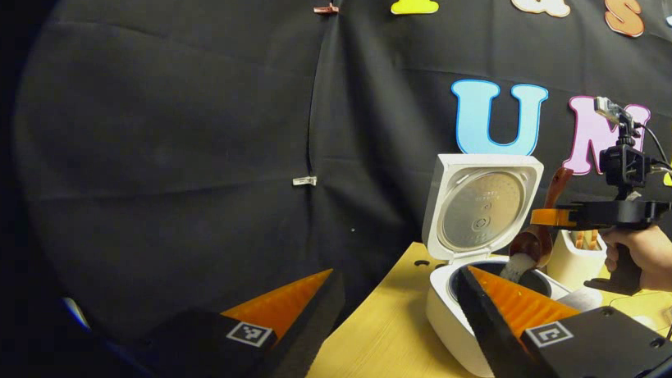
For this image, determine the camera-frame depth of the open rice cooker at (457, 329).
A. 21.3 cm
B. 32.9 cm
B
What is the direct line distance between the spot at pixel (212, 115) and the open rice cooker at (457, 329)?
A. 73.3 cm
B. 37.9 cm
A
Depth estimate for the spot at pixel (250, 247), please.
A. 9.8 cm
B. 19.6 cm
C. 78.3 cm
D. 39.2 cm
C
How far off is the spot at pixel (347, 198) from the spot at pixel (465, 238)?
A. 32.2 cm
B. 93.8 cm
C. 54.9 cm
C
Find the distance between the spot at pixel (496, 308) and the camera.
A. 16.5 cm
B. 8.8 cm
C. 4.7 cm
B
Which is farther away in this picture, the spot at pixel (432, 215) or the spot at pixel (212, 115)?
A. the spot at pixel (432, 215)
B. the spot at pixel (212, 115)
B
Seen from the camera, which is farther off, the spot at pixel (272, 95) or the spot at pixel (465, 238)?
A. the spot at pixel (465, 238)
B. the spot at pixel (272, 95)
B
